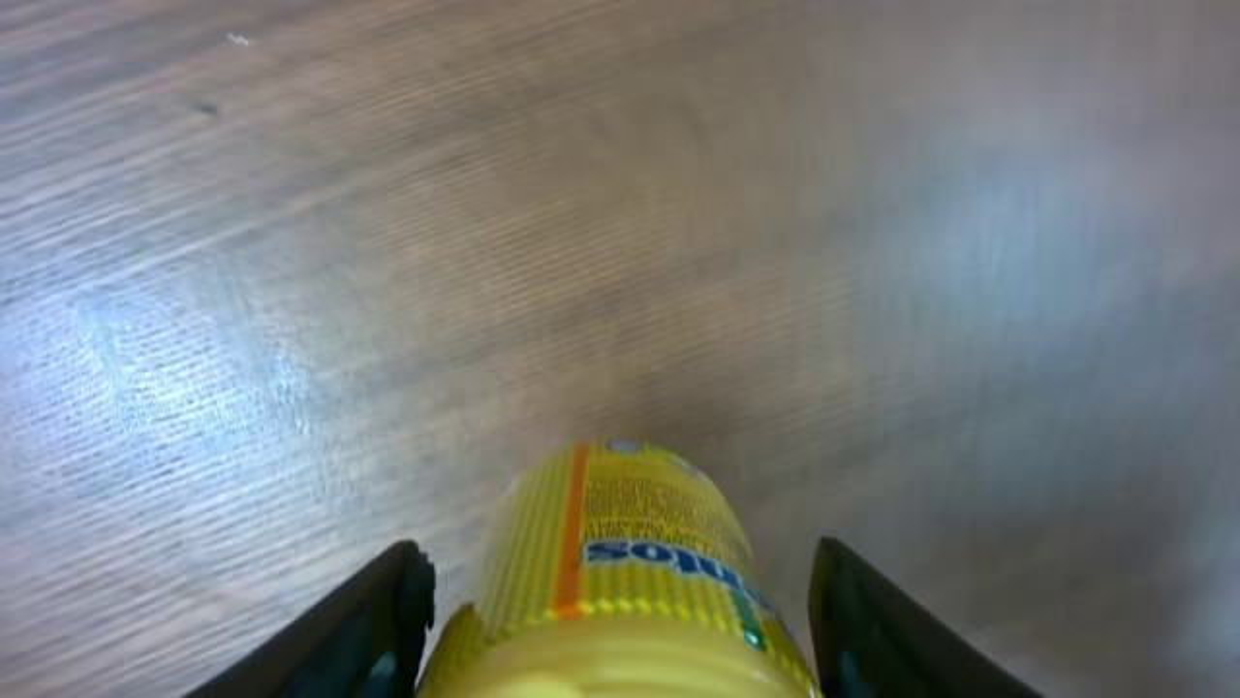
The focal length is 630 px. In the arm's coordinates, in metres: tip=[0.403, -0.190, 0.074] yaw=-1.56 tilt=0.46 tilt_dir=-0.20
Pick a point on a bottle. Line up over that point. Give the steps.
Bottle: pixel (620, 571)
Going straight down, the gripper lands at: (614, 573)
Error right in the image ≈ -0.001 m
Error up in the image ≈ 0.006 m
Image right, in the arm's axes = (cos(yaw), sin(yaw)) = (cos(-1.56), sin(-1.56)) = (0.011, -1.000)
Image up, in the arm's axes = (-sin(yaw), cos(yaw)) = (1.000, 0.011)
Move = error right × image right + error up × image up = -0.001 × (0.011, -1.000) + 0.006 × (1.000, 0.011) = (0.006, 0.001) m
New position = tip + move = (0.403, -0.190) + (0.006, 0.001) = (0.409, -0.189) m
Distance to move = √(0.006² + 0.001²) = 0.006 m
Lined up before moving (within 0.02 m)? 0.006 < 0.02, so yes
